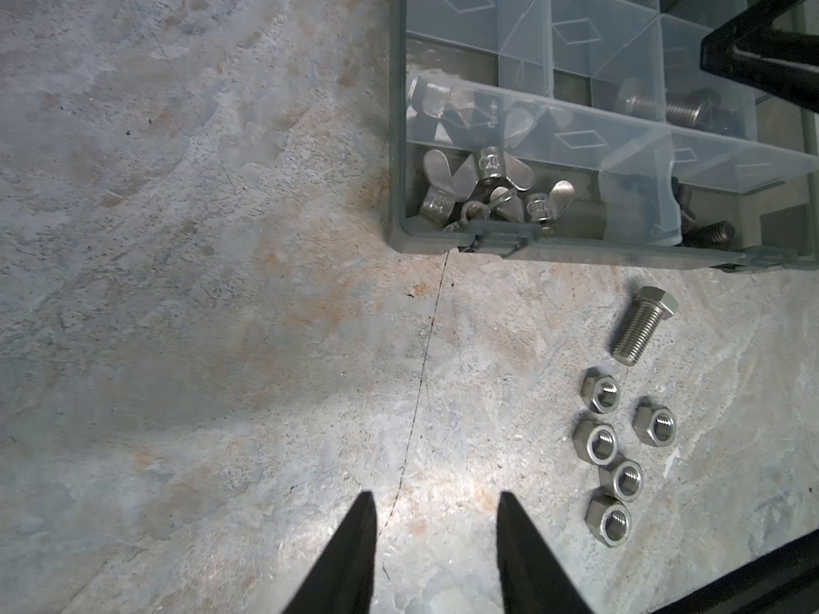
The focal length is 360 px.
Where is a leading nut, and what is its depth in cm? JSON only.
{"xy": [653, 424], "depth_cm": 24.4}
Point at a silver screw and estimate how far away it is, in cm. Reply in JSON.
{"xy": [653, 302], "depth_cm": 23.7}
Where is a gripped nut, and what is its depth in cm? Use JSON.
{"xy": [608, 517], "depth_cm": 22.9}
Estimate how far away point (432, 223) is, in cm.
19.9
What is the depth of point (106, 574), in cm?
15.8
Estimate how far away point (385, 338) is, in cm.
20.2
